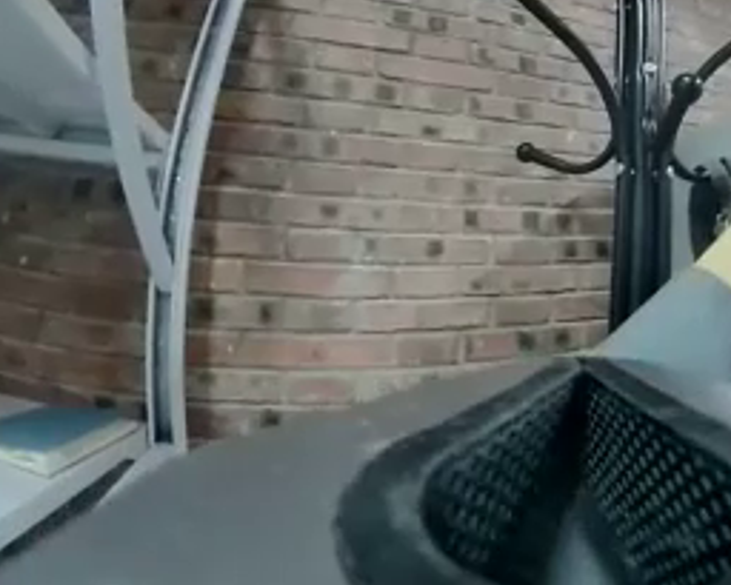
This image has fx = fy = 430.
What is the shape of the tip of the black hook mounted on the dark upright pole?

The tip of the hook is rounded, like a small ball.

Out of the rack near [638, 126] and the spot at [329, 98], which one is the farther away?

That's the spot at [329, 98].

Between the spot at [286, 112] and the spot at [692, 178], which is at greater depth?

It's the spot at [286, 112].

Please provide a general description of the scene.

The photo shows an indoor space with a brick wall in the background. A pale shelving unit stands on the left, and a dark pole with curved hooks stands on the right. A black container with a perforated pattern occupies the lower right foreground, beside a smooth grey surface.

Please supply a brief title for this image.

Shelving and Hooks by a Brick Wall

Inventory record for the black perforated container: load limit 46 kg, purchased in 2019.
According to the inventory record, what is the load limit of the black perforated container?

46 kg

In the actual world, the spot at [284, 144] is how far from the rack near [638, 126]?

Just about 25.4 inches.

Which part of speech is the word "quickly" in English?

The word "quickly" is an adverb.

